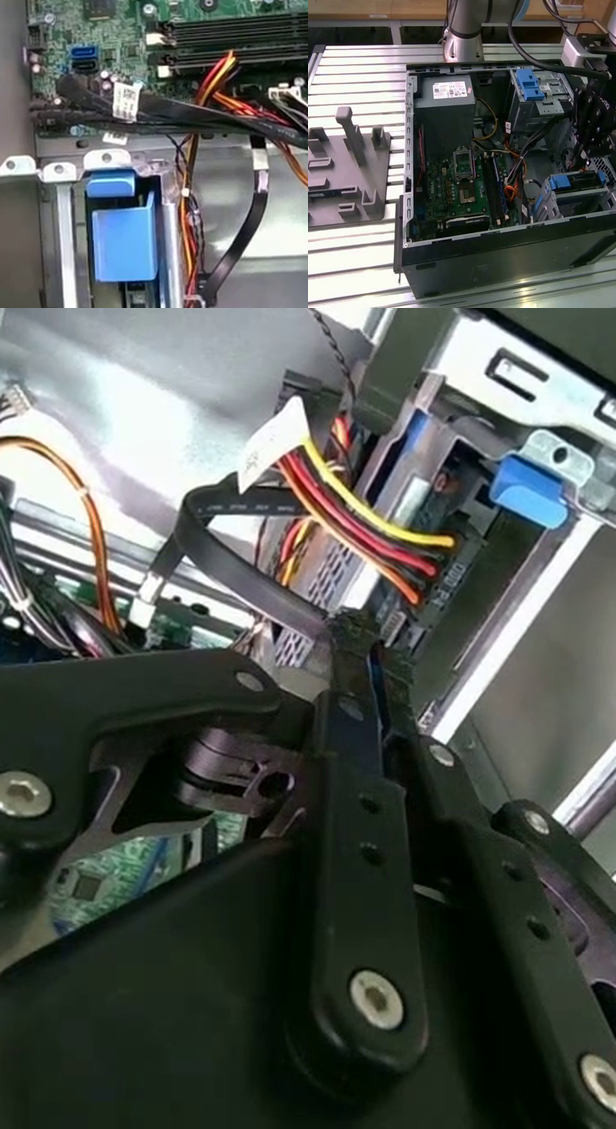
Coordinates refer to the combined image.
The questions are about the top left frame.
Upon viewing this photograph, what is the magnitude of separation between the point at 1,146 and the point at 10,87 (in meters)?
0.04

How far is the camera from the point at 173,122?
242 millimetres

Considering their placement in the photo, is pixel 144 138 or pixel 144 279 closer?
pixel 144 279

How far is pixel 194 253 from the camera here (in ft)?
0.85

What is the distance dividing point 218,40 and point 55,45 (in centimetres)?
10.6

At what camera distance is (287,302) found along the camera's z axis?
322 mm

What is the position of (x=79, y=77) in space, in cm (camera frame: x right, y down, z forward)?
(-4.2, -4.4, 27.5)

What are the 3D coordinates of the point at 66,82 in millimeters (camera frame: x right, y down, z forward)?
(-49, -40, 269)

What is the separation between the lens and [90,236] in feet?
0.58

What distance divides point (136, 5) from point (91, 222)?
0.18 metres

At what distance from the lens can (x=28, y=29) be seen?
312 millimetres

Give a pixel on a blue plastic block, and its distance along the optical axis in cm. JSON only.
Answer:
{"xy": [121, 238], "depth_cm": 17.4}

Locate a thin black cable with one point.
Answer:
(244, 238)

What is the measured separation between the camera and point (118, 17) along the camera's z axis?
312 millimetres

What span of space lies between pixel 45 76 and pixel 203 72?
0.10 meters

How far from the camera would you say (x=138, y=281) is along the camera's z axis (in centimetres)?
17.8

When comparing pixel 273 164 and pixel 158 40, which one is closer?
pixel 158 40

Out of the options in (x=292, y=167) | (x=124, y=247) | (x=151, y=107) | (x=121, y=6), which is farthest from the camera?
(x=121, y=6)

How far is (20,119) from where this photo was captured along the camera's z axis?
0.30 metres
